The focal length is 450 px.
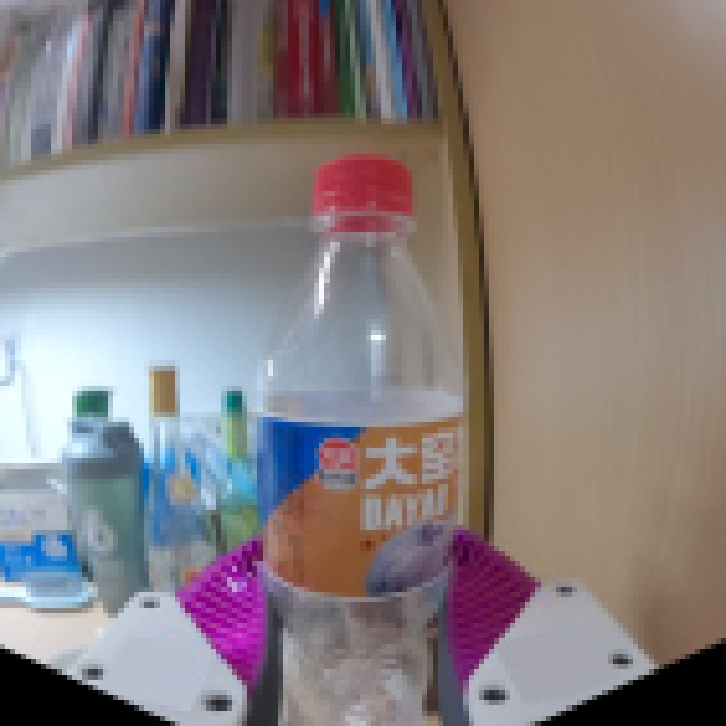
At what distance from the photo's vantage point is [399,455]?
8.9 centimetres

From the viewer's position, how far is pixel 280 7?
0.38m

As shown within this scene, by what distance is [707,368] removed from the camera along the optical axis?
5.38 inches

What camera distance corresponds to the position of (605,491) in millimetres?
207

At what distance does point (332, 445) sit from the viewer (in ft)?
0.29

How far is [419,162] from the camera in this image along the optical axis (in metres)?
0.39

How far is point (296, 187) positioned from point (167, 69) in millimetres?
191

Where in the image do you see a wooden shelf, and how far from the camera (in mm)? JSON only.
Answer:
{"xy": [141, 177], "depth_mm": 365}

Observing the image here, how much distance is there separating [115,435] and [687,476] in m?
0.47

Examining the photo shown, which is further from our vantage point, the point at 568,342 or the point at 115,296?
the point at 115,296

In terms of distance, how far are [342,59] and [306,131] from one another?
13.6 cm

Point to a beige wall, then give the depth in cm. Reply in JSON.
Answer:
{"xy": [682, 187], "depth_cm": 13.8}

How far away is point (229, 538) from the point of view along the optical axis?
438 mm

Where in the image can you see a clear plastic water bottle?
(363, 419)

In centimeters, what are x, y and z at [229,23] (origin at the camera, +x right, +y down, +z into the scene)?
(-13.1, -33.1, 33.0)

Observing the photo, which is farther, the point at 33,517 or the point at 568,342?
the point at 33,517

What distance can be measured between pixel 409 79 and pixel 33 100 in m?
0.41

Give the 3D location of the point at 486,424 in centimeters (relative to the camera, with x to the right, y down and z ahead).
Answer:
(9.9, 5.0, 35.1)

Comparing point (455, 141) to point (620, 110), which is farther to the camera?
point (455, 141)

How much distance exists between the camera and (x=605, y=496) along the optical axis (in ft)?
0.68

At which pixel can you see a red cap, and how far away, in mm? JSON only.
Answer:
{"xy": [368, 193], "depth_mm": 97}
